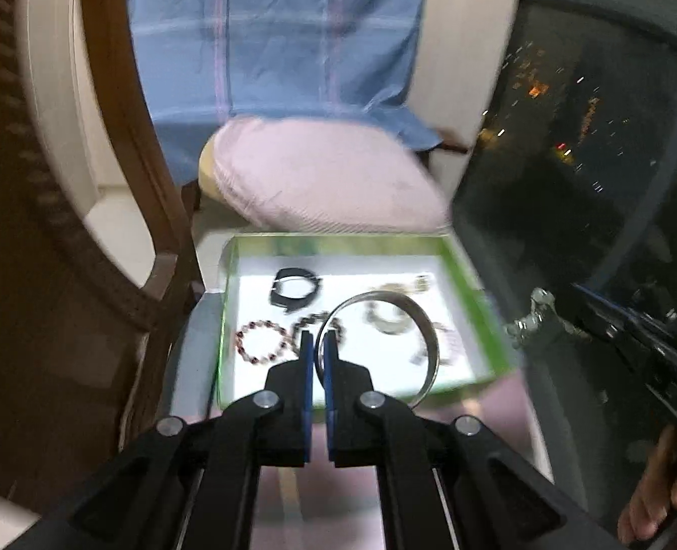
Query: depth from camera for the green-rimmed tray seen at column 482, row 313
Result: 0.323 m
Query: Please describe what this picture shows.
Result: A two-fingered gripper is positioned at a metallic ring-shaped bangle, with a green-edged box of bracelets, chairs and a dark window with lights in view.
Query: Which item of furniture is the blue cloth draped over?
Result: The blue cloth is draped over the back of a chair.
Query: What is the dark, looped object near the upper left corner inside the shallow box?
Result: It appears to be a black wristband or bracelet.
